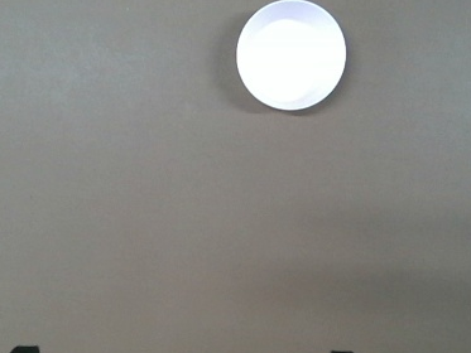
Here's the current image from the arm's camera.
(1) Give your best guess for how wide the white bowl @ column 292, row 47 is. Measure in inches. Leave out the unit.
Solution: 5
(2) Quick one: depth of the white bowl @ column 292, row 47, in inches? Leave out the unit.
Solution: 22
